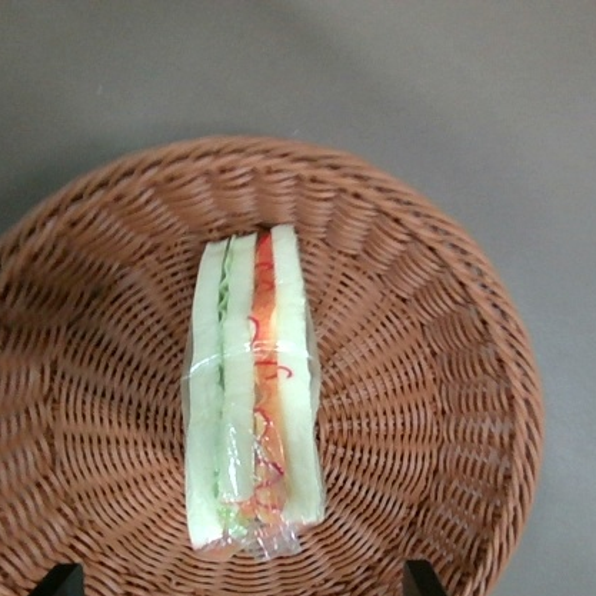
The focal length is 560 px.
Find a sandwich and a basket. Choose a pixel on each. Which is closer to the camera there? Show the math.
Sandwich: at (253, 393), depth ≈ 23.2 cm
Basket: at (33, 373), depth ≈ 27.8 cm
Comparison: 23.2 < 27.8
Closer to the camera: sandwich
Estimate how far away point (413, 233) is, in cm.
26.5
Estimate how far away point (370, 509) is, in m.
0.314
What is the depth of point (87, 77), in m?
0.287
